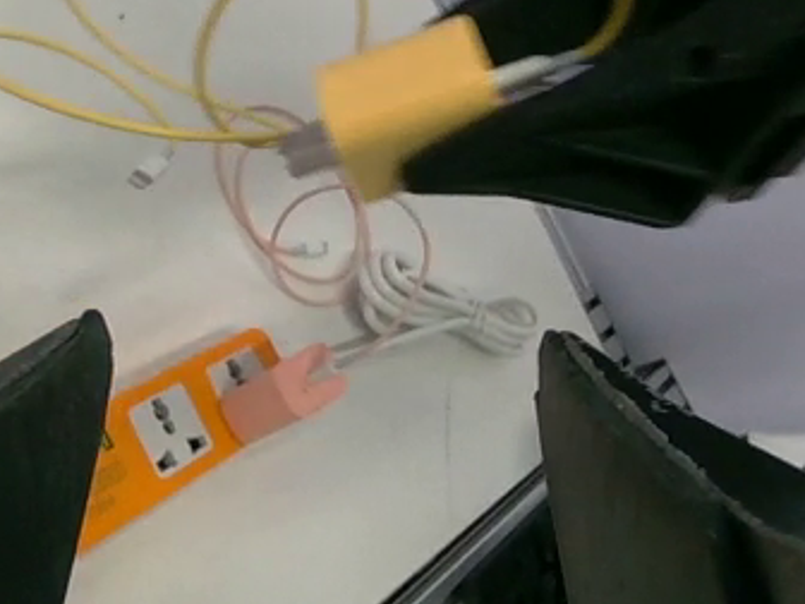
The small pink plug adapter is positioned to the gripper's left.
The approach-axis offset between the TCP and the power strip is 0.11 m.
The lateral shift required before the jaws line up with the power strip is 0.08 m left.
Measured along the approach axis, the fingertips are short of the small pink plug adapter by 0.14 m.
